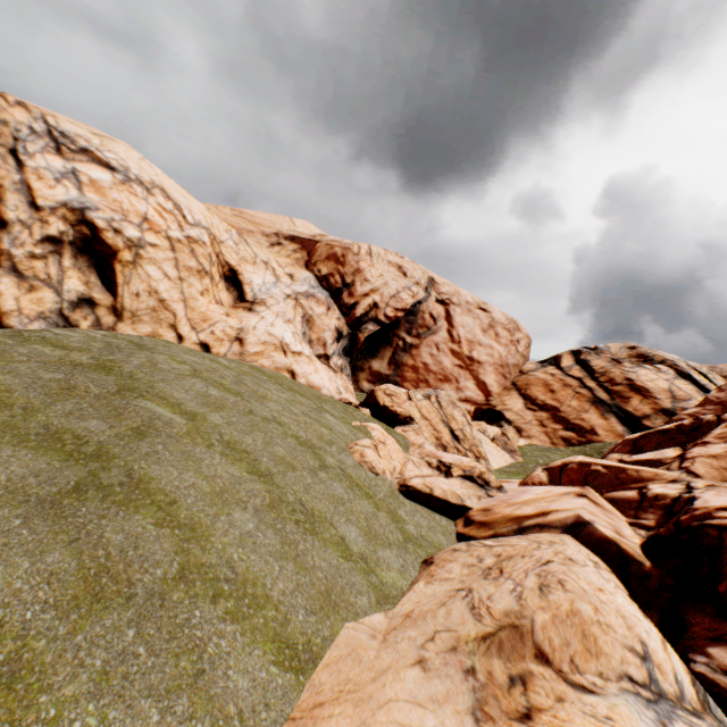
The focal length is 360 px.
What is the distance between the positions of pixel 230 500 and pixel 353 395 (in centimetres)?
2165

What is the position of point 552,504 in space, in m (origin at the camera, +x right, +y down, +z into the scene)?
(6.79, 5.08, 13.05)

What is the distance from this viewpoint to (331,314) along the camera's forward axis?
1275 inches

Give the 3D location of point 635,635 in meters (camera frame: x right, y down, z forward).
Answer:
(4.90, 4.90, 6.55)

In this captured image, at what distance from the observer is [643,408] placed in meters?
31.9

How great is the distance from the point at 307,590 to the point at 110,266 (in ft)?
59.9

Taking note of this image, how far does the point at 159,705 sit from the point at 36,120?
23.5 meters

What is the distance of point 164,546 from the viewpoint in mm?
7023

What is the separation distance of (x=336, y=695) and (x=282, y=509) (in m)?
4.33

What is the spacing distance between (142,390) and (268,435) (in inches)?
175

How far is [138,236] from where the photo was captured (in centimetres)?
1908

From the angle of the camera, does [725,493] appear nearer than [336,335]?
Yes

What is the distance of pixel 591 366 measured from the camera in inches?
1473

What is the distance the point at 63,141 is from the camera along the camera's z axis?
689 inches

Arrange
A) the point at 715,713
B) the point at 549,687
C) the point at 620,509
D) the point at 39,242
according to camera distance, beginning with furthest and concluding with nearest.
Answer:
the point at 39,242 → the point at 620,509 → the point at 715,713 → the point at 549,687

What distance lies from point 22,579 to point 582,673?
30.2 feet

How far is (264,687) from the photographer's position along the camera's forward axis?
5789 millimetres

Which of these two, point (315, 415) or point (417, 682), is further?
point (315, 415)

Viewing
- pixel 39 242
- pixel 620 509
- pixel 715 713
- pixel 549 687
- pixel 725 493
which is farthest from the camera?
pixel 39 242

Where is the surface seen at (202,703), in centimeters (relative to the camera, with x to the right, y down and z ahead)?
(-231, 489, 523)

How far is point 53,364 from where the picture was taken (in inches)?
494

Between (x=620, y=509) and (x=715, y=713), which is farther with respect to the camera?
(x=620, y=509)

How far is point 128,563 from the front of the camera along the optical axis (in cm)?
651
